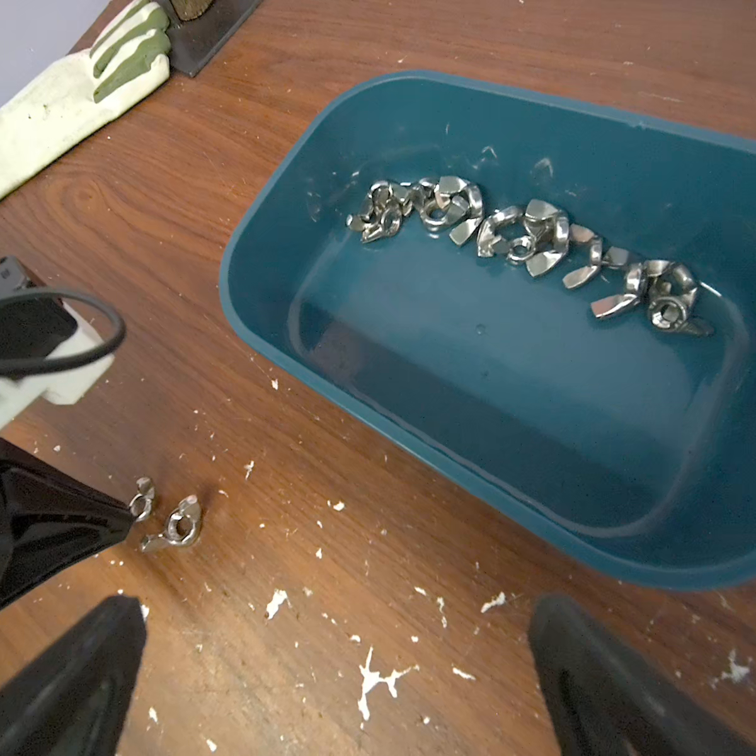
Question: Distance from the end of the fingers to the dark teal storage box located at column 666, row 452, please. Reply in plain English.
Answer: About 18.5 centimeters straight-line.

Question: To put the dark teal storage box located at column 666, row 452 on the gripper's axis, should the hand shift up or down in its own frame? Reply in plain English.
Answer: It's down in the gripper's frame.

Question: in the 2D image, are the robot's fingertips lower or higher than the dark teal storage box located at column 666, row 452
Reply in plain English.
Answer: In the 2D image, the robot's fingertips appear lower than the dark teal storage box located at column 666, row 452.

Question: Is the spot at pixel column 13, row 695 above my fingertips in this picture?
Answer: No.

